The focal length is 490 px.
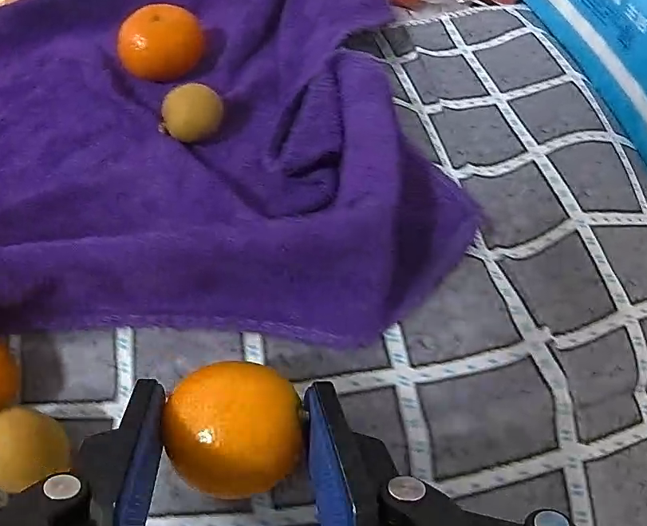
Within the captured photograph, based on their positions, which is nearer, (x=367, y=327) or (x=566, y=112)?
(x=367, y=327)

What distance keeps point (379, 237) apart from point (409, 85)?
0.118 meters

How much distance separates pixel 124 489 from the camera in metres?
0.073

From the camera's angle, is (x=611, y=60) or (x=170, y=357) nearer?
(x=170, y=357)

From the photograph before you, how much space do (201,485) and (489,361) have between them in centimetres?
8.7

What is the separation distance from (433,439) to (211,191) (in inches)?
4.37

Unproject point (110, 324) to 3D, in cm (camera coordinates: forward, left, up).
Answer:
(14.5, 6.7, -2.0)

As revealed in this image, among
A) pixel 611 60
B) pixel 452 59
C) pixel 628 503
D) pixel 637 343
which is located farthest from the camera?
pixel 452 59

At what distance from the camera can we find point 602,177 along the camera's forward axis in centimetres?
17.3

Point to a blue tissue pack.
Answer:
(638, 47)

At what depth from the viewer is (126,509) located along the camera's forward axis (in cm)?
7.1

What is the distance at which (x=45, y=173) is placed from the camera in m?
0.186

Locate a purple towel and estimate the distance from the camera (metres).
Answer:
(66, 220), 0.170 metres

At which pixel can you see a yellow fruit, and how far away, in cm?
(22, 449), 10.9 cm

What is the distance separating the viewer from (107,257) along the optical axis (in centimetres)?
12.6

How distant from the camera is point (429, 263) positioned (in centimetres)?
15.3

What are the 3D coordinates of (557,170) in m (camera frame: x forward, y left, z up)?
(0.178, -0.094, 0.036)

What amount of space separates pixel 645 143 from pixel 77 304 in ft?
0.768

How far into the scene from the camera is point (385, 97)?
16.1 cm

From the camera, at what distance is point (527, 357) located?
0.448 feet

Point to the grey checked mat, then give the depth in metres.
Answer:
[625,366], 0.131 metres
